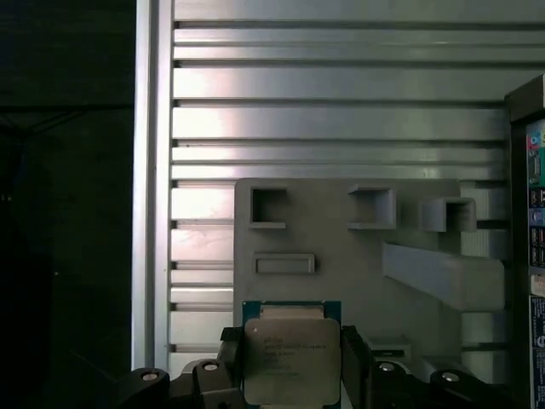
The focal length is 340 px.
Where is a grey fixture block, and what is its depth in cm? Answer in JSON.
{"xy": [441, 215], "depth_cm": 28.5}
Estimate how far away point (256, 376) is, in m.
0.15
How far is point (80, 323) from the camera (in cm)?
115.7
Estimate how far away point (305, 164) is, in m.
0.33
